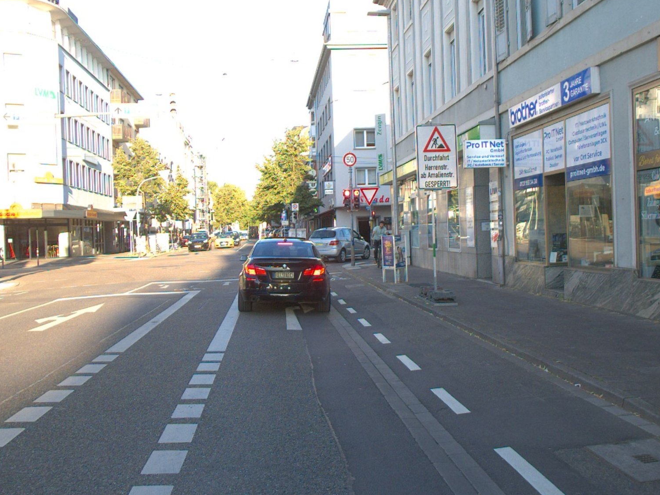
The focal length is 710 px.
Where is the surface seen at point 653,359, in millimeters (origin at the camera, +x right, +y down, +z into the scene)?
(3387, 1116, 7482)

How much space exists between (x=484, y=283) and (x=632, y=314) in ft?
22.5

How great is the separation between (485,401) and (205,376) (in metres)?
3.12

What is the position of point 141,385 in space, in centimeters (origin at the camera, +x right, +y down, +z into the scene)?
(-195, 136, 734)

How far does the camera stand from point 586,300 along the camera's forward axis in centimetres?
1248

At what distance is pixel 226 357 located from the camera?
30.0 feet

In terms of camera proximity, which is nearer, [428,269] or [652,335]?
[652,335]

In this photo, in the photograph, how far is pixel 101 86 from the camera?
61.1 metres

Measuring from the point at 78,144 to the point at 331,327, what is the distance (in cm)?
4573

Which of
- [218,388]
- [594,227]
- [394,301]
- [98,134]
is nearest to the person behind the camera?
[218,388]

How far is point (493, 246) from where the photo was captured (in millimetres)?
17516

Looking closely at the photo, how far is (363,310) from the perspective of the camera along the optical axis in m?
14.3

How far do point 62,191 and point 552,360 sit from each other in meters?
45.5

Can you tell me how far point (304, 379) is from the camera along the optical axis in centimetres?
777

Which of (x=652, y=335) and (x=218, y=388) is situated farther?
(x=652, y=335)

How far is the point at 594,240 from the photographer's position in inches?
565

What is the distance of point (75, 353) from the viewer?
30.6 feet

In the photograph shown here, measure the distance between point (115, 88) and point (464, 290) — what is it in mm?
58098

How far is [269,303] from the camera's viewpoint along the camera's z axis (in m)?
14.1

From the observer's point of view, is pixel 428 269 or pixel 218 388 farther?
pixel 428 269

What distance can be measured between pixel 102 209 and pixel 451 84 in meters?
45.0

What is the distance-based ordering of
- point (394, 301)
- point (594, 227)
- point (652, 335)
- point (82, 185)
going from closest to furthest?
1. point (652, 335)
2. point (594, 227)
3. point (394, 301)
4. point (82, 185)

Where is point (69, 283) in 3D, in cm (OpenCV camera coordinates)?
(-910, 122, 2462)
